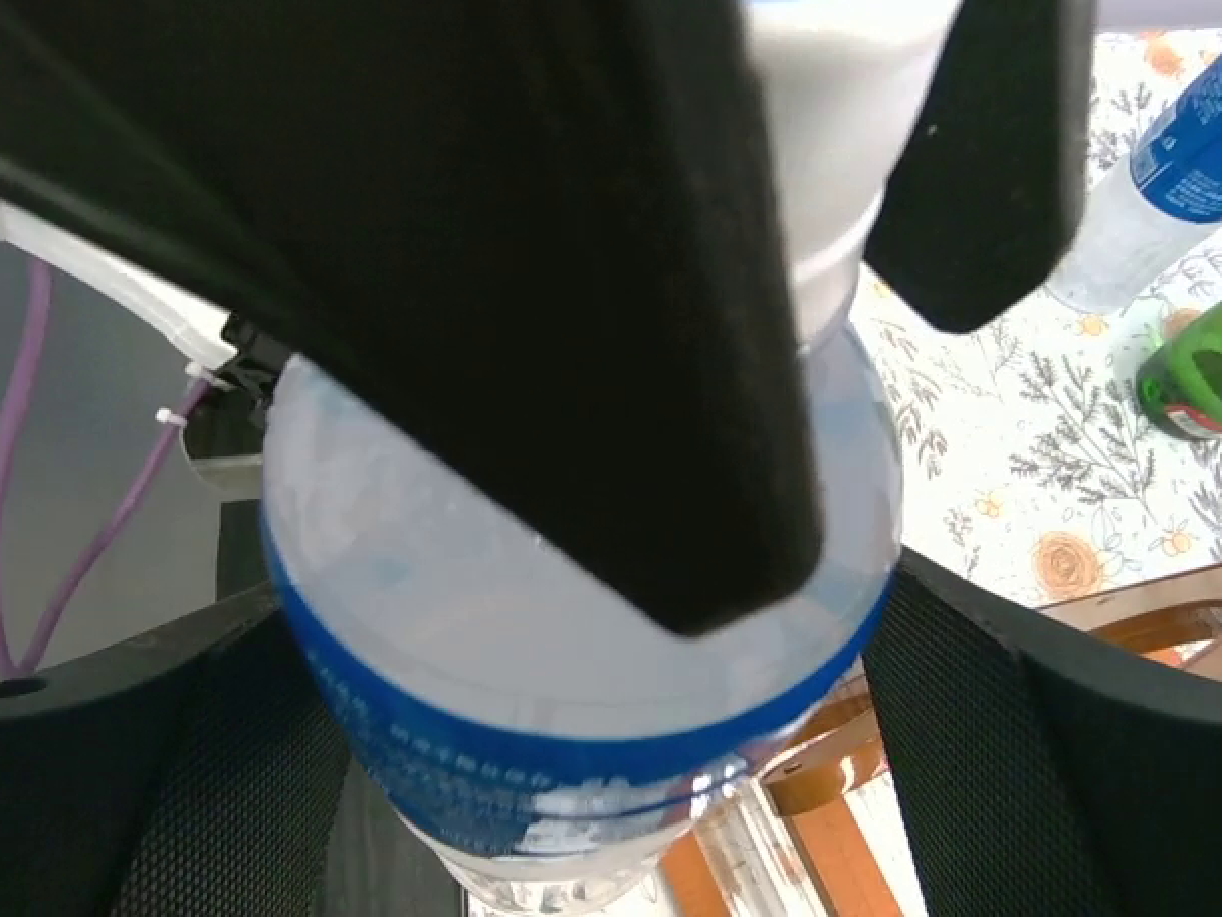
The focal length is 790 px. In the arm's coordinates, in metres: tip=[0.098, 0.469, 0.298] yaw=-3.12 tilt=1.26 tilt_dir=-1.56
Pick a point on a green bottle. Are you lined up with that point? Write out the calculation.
Green bottle: pixel (1202, 383)
Spot straight below the gripper: (603, 681)
Error right in the picture ≈ 0.318 m
Error up in the picture ≈ 0.149 m
Picture right, in the arm's axes = (cos(yaw), sin(yaw)) = (cos(-3.12), sin(-3.12)) = (-1.000, -0.022)
Picture up, in the arm's axes = (-sin(yaw), cos(yaw)) = (0.022, -1.000)
Move = error right × picture right + error up × picture up = 0.318 × (-1.000, -0.022) + 0.149 × (0.022, -1.000) = (-0.315, -0.156) m
New position = tip + move = (0.098, 0.469) + (-0.315, -0.156) = (-0.217, 0.313) m
Length of the move = √((-0.315)² + (-0.156)²) = 0.352 m
Lined up (within 0.02 m)? 0.352 ≥ 0.02, so no
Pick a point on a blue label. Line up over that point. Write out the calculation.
Blue label: pixel (1198, 163)
Spot straight below the gripper: (603, 681)
Error right in the picture ≈ 0.282 m
Error up in the picture ≈ 0.227 m
Picture right, in the arm's axes = (cos(yaw), sin(yaw)) = (cos(-3.12), sin(-3.12)) = (-1.000, -0.022)
Picture up, in the arm's axes = (-sin(yaw), cos(yaw)) = (0.022, -1.000)
Move = error right × picture right + error up × picture up = 0.282 × (-1.000, -0.022) + 0.227 × (0.022, -1.000) = (-0.277, -0.233) m
New position = tip + move = (0.098, 0.469) + (-0.277, -0.233) = (-0.179, 0.236) m
Length of the move = √((-0.277)² + (-0.233)²) = 0.362 m
Already lined up (within 0.02 m)? 0.362 ≥ 0.02, so no
